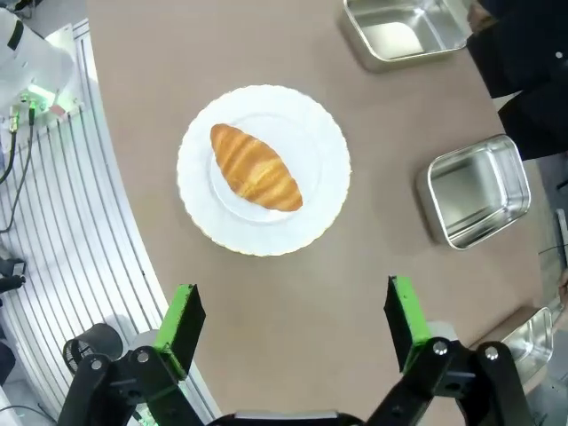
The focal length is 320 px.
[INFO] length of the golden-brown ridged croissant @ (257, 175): 13 cm.
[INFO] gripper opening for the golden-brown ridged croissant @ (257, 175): 7 cm.
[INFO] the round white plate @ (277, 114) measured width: 22 cm.
